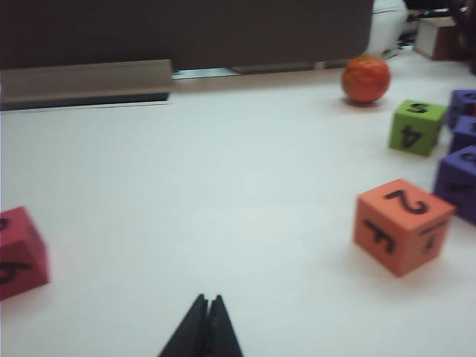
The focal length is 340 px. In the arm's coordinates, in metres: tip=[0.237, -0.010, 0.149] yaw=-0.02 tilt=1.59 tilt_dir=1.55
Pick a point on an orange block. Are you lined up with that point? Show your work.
Orange block: pixel (401, 225)
Going straight down, the gripper lands: below the image
Gap right in the image ≈ 0.116 m
Gap up in the image ≈ 0.131 m
Image right, in the arm's axes = (cos(yaw), sin(yaw)) = (cos(-0.02), sin(-0.02)) = (1.000, -0.020)
Image up, in the arm's axes = (-sin(yaw), cos(yaw)) = (0.020, 1.000)
Move = gap right × image right + gap up × image up = 0.116 × (1.000, -0.020) + 0.131 × (0.020, 1.000) = (0.119, 0.129) m
New position = tip + move = (0.237, -0.010) + (0.119, 0.129) = (0.356, 0.119) m
Distance to move = √(0.119² + 0.129²) = 0.176 m
Lined up (within 0.02 m)? 0.176 ≥ 0.02, so no
